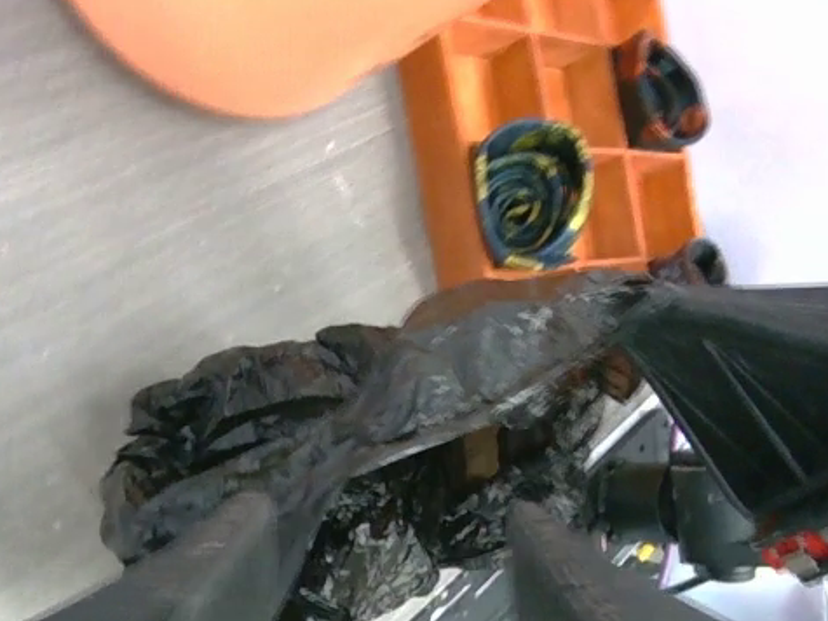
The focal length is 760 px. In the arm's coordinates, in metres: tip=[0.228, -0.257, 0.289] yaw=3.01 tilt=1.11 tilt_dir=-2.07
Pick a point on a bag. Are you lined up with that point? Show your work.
Bag: pixel (255, 429)
Going straight down, the gripper lands at: (66, 505)
Gap right in the picture: about 0.007 m
Gap up in the picture: about 0.021 m
Picture right, in the arm's axes = (cos(yaw), sin(yaw)) = (cos(3.01), sin(3.01)) = (-0.991, 0.131)
Picture up, in the arm's axes = (-sin(yaw), cos(yaw)) = (-0.131, -0.991)
Move = gap right * picture right + gap up * picture up = 0.007 * (-0.991, 0.131) + 0.021 * (-0.131, -0.991) = (-0.010, -0.020) m
New position = tip + move = (0.228, -0.257) + (-0.010, -0.020) = (0.218, -0.277) m
Distance to move = sqrt((-0.010)^2 + (-0.020)^2) = 0.022 m
Lined up (within 0.02 m)? 0.022 >= 0.02, so no
